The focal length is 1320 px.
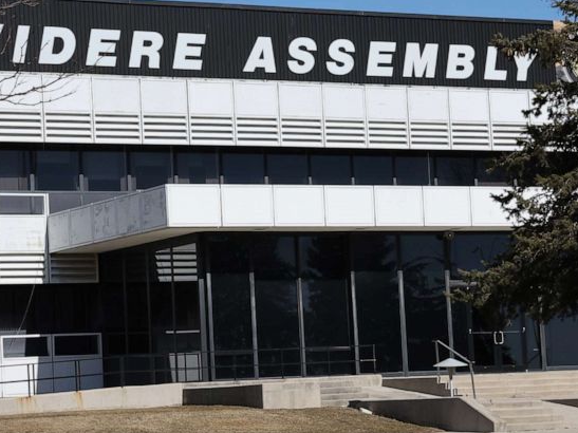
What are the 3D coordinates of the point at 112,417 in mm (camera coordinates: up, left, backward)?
(-4027, 3532, -26543)

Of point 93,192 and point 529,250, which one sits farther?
point 93,192

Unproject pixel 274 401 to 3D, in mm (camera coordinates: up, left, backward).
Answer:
(-3946, 315, -28251)

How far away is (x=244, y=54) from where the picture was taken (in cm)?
3673

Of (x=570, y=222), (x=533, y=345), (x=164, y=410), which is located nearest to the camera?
(x=570, y=222)

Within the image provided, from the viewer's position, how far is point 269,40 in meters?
36.9

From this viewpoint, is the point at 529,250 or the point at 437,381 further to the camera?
the point at 437,381

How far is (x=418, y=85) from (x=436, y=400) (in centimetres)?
1410

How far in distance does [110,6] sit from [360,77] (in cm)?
753

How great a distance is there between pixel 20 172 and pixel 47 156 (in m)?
0.82

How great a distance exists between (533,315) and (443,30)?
23.3 m

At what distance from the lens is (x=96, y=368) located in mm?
34768

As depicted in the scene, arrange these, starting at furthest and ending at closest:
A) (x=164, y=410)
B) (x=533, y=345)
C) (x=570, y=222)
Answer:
(x=533, y=345) → (x=164, y=410) → (x=570, y=222)

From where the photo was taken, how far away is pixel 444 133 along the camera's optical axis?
37.5m

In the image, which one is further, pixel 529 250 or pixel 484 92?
pixel 484 92

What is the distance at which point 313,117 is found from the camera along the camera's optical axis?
3630 cm

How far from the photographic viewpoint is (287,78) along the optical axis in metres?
37.2

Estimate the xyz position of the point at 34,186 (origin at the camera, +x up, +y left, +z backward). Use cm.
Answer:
(79, 670, -3479)

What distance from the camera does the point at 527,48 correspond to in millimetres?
17108

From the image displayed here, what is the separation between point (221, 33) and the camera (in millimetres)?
36616

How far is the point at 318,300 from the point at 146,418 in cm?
733

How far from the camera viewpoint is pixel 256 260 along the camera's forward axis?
3163 centimetres

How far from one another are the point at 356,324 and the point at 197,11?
1012 centimetres
